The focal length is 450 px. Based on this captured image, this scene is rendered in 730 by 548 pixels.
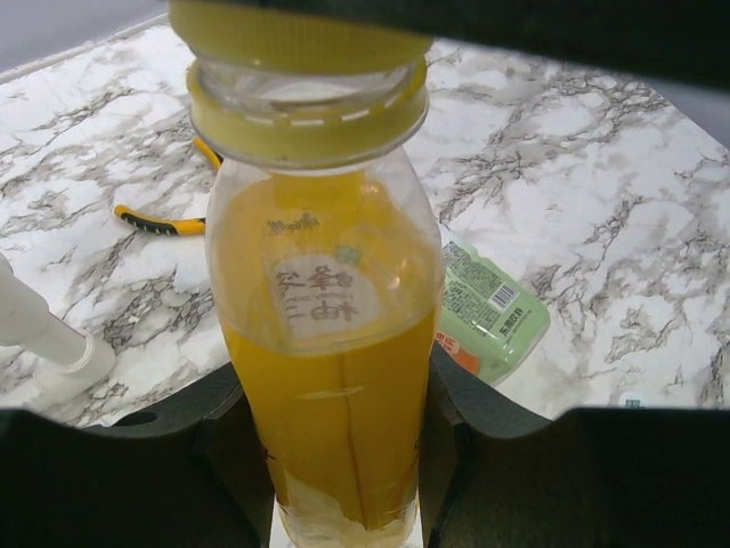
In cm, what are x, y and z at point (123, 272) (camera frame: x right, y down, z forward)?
(-21.6, -0.6, 39.1)

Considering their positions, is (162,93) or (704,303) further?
(162,93)

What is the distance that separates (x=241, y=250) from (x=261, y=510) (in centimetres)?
6.3

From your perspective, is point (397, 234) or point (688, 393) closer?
point (397, 234)

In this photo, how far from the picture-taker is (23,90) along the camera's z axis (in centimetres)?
45.7

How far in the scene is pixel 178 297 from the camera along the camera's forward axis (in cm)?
38.7

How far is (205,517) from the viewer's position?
6.9 centimetres

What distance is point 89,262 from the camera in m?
0.39

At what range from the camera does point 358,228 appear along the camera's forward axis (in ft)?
0.23

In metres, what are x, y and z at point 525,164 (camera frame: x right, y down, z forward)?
(0.172, -0.126, 0.491)

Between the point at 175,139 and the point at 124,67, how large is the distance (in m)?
0.12

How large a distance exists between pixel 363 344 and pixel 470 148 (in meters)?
0.46

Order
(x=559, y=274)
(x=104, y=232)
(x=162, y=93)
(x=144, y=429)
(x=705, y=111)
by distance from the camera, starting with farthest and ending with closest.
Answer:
(x=705, y=111) → (x=162, y=93) → (x=559, y=274) → (x=104, y=232) → (x=144, y=429)

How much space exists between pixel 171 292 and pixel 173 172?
0.13 m

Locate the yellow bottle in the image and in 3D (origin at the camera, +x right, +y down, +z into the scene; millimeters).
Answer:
(331, 343), at (-6, 10, 72)

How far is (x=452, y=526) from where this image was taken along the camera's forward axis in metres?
0.07

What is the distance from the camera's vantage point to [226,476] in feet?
0.25

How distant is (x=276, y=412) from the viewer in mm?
82
